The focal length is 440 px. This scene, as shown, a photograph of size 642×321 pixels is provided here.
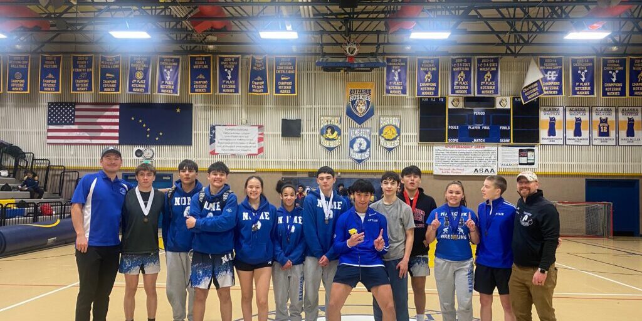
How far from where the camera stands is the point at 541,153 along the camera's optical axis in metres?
18.2

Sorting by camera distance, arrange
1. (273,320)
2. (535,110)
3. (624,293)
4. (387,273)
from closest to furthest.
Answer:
(387,273) < (273,320) < (624,293) < (535,110)

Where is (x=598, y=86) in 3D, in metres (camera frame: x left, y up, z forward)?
(-11.58, 3.08, 18.38)

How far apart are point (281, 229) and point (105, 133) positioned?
16439 mm

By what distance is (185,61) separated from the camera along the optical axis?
62.9ft

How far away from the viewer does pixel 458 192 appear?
4852mm

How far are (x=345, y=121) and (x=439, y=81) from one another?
4243 millimetres

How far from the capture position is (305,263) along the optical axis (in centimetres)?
484

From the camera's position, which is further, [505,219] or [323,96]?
[323,96]

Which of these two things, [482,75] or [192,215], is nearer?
[192,215]

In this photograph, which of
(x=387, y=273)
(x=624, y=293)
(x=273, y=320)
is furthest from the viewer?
(x=624, y=293)

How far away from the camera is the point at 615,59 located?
1648 cm

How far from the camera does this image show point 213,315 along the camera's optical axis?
5.85m

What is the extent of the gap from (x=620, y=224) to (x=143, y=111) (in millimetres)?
20680

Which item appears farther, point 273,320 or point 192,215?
point 273,320

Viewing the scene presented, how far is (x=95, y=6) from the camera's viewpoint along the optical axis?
49.8 ft

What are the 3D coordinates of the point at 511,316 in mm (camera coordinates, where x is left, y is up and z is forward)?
(-2057, -1678, 4742)

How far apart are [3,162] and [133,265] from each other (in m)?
17.6

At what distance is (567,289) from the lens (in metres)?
7.77

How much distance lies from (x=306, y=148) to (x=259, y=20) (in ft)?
20.9

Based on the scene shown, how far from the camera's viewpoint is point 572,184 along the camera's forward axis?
60.0 ft

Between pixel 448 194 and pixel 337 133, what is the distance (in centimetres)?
1382

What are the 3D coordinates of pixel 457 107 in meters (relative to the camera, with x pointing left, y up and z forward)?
(-5.66, 2.19, 18.19)
